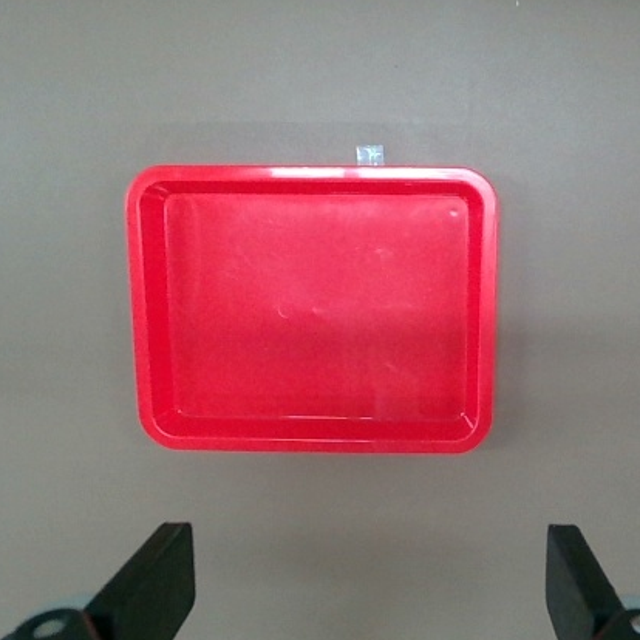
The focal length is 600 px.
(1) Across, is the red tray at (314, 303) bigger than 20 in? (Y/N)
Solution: N
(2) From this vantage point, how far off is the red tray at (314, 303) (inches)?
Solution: about 22.3 in
